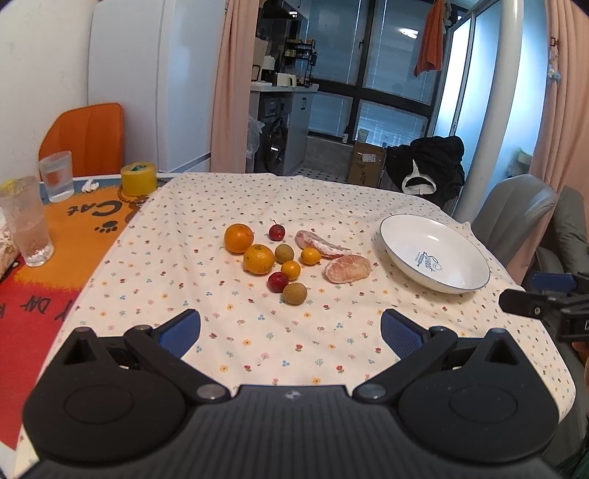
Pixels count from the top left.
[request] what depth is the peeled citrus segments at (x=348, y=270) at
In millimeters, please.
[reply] Around 364 mm.
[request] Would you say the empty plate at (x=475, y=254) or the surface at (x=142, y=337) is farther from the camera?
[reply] The farther one is the empty plate at (x=475, y=254).
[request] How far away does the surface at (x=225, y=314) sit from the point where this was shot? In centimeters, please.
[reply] Roughly 29.1 cm from the viewpoint.
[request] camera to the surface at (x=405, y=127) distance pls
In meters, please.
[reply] 2.526 m, roughly.
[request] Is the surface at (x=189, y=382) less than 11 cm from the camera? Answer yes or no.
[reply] Yes
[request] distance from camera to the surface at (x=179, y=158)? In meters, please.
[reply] The surface at (x=179, y=158) sits about 1.036 m away.
